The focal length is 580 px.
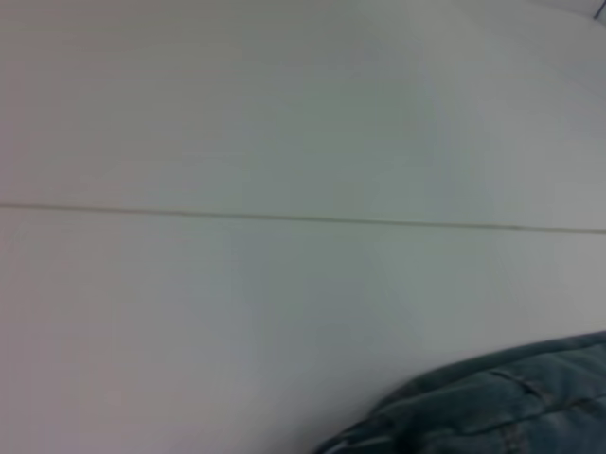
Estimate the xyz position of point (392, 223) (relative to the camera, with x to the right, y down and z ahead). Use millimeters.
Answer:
(66, -4, 398)

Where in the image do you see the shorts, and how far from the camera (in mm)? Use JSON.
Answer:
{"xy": [501, 407], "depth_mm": 276}

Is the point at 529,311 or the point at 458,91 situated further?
the point at 458,91

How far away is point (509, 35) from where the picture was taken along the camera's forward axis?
0.801m

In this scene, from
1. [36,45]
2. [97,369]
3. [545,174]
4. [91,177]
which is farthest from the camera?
[545,174]

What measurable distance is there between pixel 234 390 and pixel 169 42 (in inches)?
13.00

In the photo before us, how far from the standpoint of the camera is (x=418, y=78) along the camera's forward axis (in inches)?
23.46

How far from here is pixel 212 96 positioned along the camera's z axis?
1.466ft

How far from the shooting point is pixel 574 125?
63.6 centimetres

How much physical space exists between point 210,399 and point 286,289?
8.2 cm

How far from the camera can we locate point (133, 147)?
371 millimetres

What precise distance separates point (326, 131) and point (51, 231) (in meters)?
0.233

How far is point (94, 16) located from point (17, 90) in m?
0.134

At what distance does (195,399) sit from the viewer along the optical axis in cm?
25.6

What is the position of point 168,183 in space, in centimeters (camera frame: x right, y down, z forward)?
(-7.9, -2.9, 35.6)

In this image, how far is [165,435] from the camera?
0.241 m

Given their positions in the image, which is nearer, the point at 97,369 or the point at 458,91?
the point at 97,369

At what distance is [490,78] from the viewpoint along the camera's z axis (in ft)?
2.172
